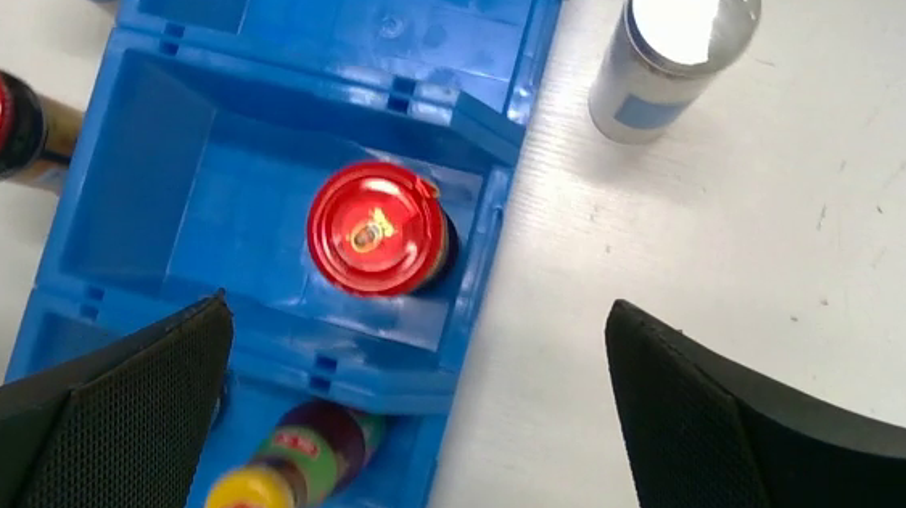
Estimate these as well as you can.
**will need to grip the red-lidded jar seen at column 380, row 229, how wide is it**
2.5in

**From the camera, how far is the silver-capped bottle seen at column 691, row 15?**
11.1in

